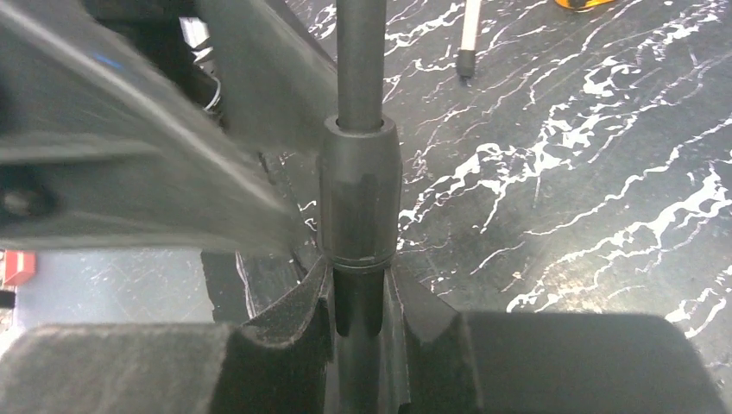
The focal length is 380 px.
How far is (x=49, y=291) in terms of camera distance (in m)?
0.582

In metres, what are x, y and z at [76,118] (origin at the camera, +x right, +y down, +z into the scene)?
(-0.064, -0.020, 0.081)

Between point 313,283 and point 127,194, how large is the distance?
5.1 cm

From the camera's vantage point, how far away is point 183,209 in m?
0.087

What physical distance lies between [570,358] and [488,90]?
39.7cm

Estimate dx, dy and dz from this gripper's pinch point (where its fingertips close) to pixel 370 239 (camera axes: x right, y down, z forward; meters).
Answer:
(0.003, -0.011, -0.041)

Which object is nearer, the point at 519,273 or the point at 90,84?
the point at 90,84

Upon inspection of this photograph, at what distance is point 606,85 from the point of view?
1.116 feet

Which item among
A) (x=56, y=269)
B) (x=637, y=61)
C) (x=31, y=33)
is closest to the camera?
(x=31, y=33)

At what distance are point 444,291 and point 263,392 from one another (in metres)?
0.313

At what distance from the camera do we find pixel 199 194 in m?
0.084

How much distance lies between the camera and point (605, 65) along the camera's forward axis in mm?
347

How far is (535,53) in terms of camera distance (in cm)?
38.0

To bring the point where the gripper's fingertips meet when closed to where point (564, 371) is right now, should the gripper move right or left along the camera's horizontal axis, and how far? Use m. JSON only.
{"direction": "right", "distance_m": 0.018}

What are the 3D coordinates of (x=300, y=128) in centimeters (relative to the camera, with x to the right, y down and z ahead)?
(-2.5, -3.1, 14.1)

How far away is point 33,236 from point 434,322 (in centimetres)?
10.0

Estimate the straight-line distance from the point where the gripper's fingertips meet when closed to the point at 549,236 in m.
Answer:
0.232

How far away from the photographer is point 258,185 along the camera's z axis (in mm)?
82

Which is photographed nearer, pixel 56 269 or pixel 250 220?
pixel 250 220

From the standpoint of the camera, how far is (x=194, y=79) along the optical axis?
166 millimetres

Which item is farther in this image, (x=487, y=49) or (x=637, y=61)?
(x=487, y=49)

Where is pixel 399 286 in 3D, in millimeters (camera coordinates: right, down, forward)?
(9, 20, 101)

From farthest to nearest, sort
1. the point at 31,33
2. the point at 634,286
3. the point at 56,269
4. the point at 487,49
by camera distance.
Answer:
the point at 56,269 → the point at 487,49 → the point at 634,286 → the point at 31,33

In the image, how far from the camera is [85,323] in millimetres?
523

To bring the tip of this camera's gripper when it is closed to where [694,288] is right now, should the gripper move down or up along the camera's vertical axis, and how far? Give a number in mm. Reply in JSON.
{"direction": "down", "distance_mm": 37}

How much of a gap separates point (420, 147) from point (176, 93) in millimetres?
334

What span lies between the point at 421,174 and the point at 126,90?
0.329 meters
